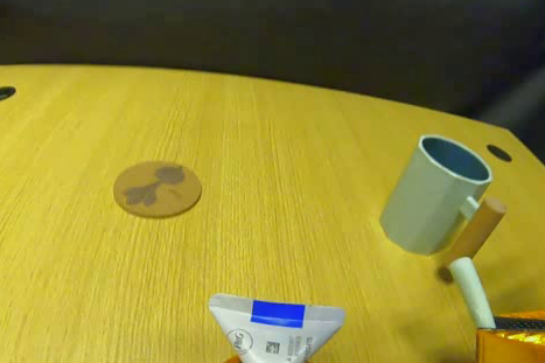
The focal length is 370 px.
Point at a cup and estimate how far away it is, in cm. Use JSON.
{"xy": [431, 193], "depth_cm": 30.6}
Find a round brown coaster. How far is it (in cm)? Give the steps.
Pixel: (158, 189)
Edge pixels: (113, 190), (201, 190)
Span in pixels = 201 - 113 = 88 px
Physical span ~ 8.5 cm
Depth = focal length * physical span / span in pixels = 370 * 8.5 / 88 = 35.7 cm
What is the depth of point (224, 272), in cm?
28.6
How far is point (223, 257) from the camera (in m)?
0.298
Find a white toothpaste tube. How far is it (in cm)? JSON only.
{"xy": [277, 342], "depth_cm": 12.7}
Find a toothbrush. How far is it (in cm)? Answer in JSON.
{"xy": [481, 309], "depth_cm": 16.1}
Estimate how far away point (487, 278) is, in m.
0.334
